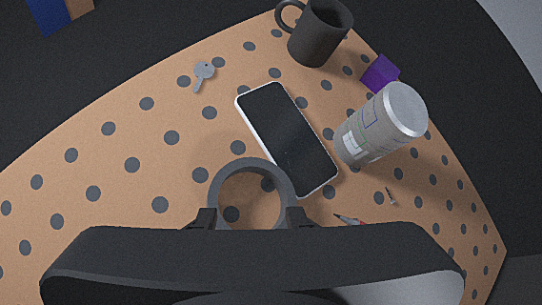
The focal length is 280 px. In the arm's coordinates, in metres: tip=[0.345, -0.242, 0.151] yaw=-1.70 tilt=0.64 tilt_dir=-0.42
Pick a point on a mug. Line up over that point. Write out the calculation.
Mug: pixel (311, 31)
Spot straight below the gripper: (220, 230)
Gap right in the picture ≈ 0.106 m
Gap up in the picture ≈ 0.244 m
Picture right, in the arm's axes = (cos(yaw), sin(yaw)) = (cos(-1.70), sin(-1.70)) = (-0.129, -0.992)
Picture up, in the arm's axes = (-sin(yaw), cos(yaw)) = (0.992, -0.129)
Move = gap right × picture right + gap up × picture up = 0.106 × (-0.129, -0.992) + 0.244 × (0.992, -0.129) = (0.228, -0.137) m
Target = tip + move = (0.345, -0.242) + (0.228, -0.137) = (0.573, -0.379) m
Length of the move = √(0.228² + (-0.137)²) = 0.266 m
Lined up to begin with (within 0.02 m)? 0.266 ≥ 0.02, so no
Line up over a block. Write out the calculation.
Block: pixel (379, 73)
Spot straight below the gripper: (220, 230)
Gap right in the picture ≈ 0.227 m
Gap up in the picture ≈ 0.219 m
Picture right, in the arm's axes = (cos(yaw), sin(yaw)) = (cos(-1.70), sin(-1.70)) = (-0.129, -0.992)
Picture up, in the arm's axes = (-sin(yaw), cos(yaw)) = (0.992, -0.129)
Move = gap right × picture right + gap up × picture up = 0.227 × (-0.129, -0.992) + 0.219 × (0.992, -0.129) = (0.188, -0.253) m
Target = tip + move = (0.345, -0.242) + (0.188, -0.253) = (0.533, -0.495) m
Length of the move = √(0.188² + (-0.253)²) = 0.315 m
Lined up to begin with (within 0.02 m)? 0.315 ≥ 0.02, so no
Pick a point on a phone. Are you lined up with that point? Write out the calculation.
Phone: pixel (287, 137)
Spot straight below the gripper: (220, 230)
Gap right in the picture ≈ 0.082 m
Gap up in the picture ≈ 0.114 m
Picture right, in the arm's axes = (cos(yaw), sin(yaw)) = (cos(-1.70), sin(-1.70)) = (-0.129, -0.992)
Picture up, in the arm's axes = (-sin(yaw), cos(yaw)) = (0.992, -0.129)
Move = gap right × picture right + gap up × picture up = 0.082 × (-0.129, -0.992) + 0.114 × (0.992, -0.129) = (0.103, -0.096) m
Target = tip + move = (0.345, -0.242) + (0.103, -0.096) = (0.448, -0.338) m
Length of the move = √(0.103² + (-0.096)²) = 0.141 m
Lined up (within 0.02 m)? 0.141 ≥ 0.02, so no
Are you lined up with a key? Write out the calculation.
Key: pixel (202, 73)
Spot straight below the gripper: (220, 230)
Gap right in the picture ≈ -0.027 m
Gap up in the picture ≈ 0.198 m
Picture right, in the arm's axes = (cos(yaw), sin(yaw)) = (cos(-1.70), sin(-1.70)) = (-0.129, -0.992)
Picture up, in the arm's axes = (-sin(yaw), cos(yaw)) = (0.992, -0.129)
Move = gap right × picture right + gap up × picture up = -0.027 × (-0.129, -0.992) + 0.198 × (0.992, -0.129) = (0.200, 0.001) m
Target = tip + move = (0.345, -0.242) + (0.200, 0.001) = (0.545, -0.241) m
Length of the move = √(0.200² + 0.001²) = 0.200 m
Lined up (within 0.02 m)? 0.200 ≥ 0.02, so no
